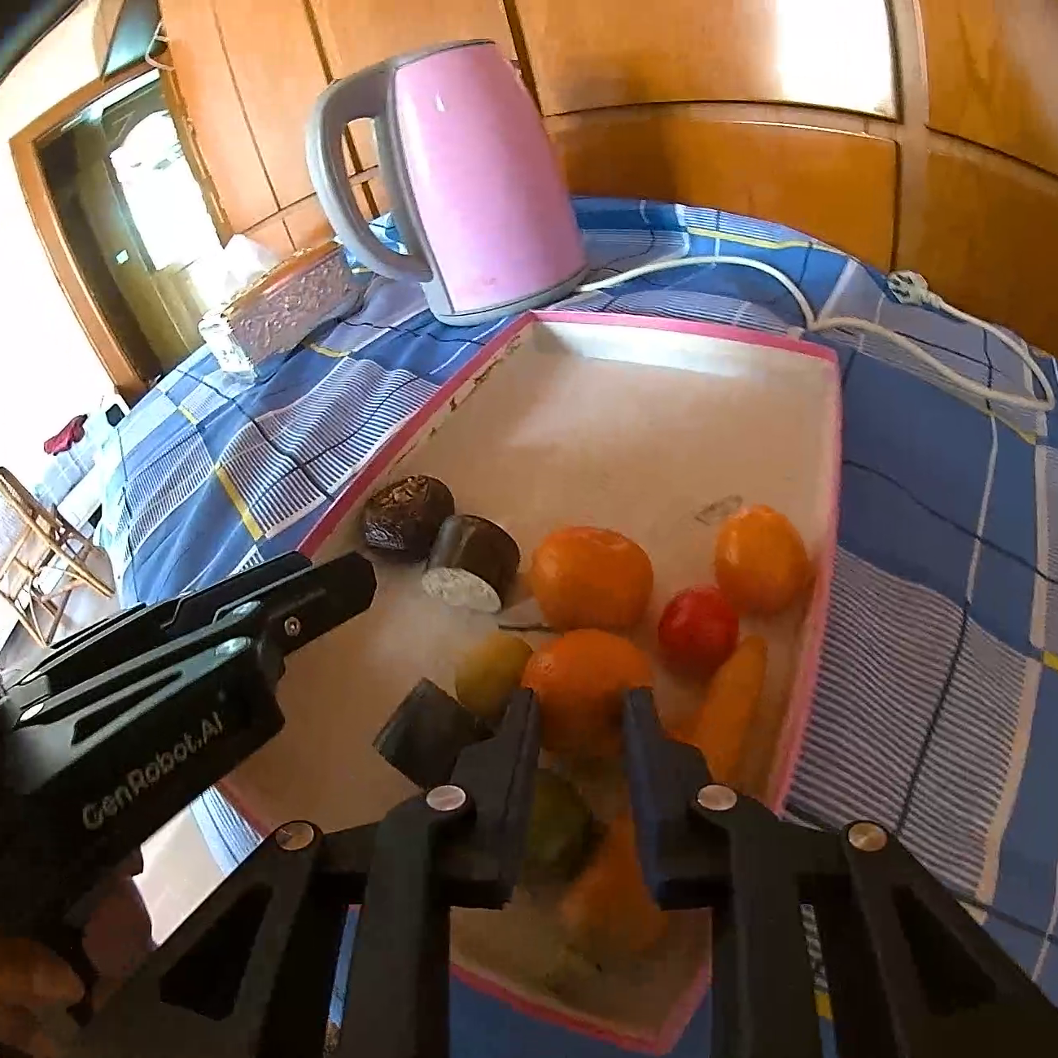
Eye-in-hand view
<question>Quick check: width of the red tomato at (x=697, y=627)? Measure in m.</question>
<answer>0.025 meters.</answer>
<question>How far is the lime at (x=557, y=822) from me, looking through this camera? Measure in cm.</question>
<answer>11.5 centimeters.</answer>
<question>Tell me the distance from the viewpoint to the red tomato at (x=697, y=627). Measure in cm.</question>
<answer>14.3 centimeters.</answer>
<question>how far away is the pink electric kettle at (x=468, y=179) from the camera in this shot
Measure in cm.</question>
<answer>26.9 centimeters.</answer>
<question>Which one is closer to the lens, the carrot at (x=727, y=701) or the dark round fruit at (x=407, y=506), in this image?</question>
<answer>The carrot.</answer>
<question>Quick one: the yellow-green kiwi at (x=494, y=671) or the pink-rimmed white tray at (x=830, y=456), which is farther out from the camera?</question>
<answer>The pink-rimmed white tray.</answer>
